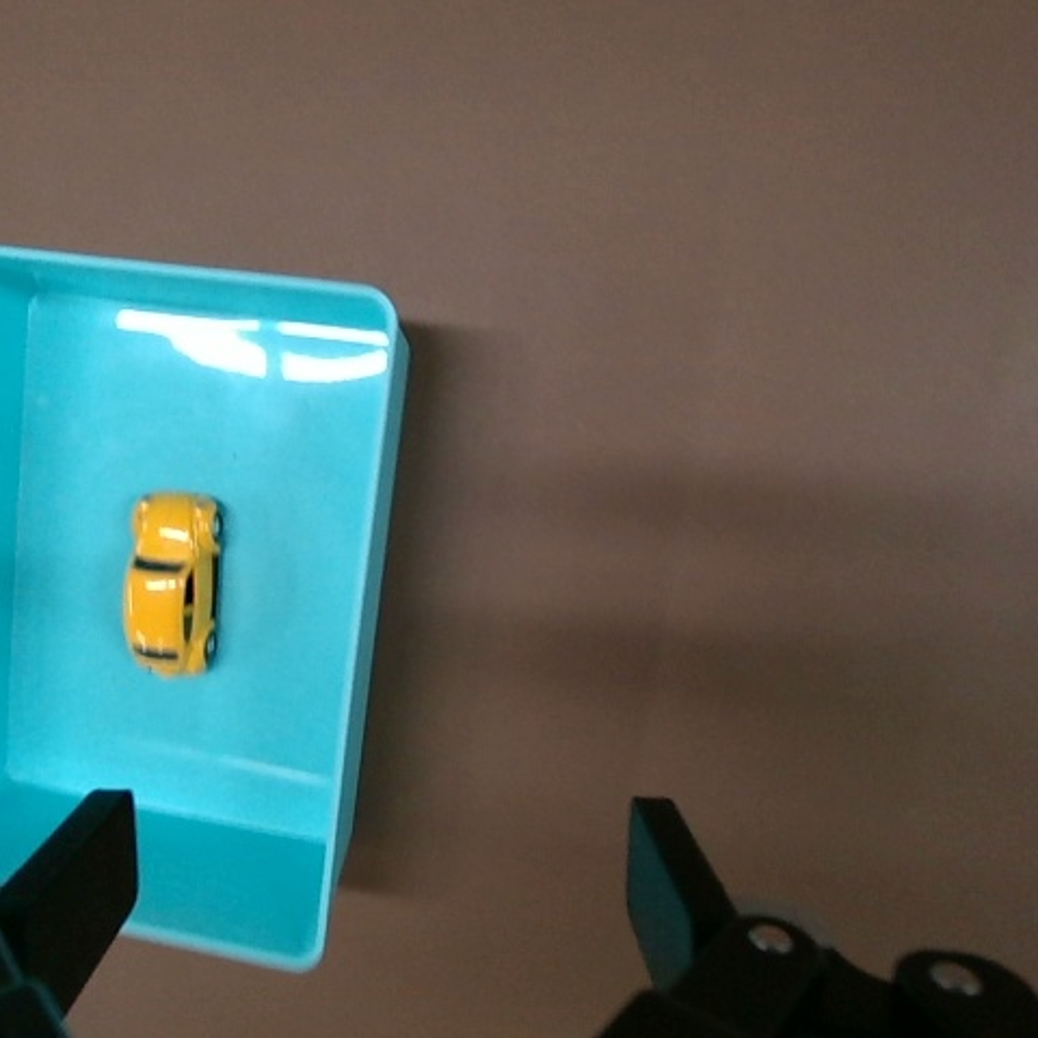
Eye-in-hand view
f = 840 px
Judging by the image, which way, down or up, should the turquoise bin near (x=57, y=388) go to reach the yellow beetle car? Return JSON.
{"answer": "down"}

Which direction must the turquoise bin near (x=57, y=388) be moved, horizontally, to be centred in the photograph? Return JSON.
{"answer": "right"}

From this view, does the yellow beetle car appear wider than 9.7 centimeters? Return JSON.
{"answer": false}

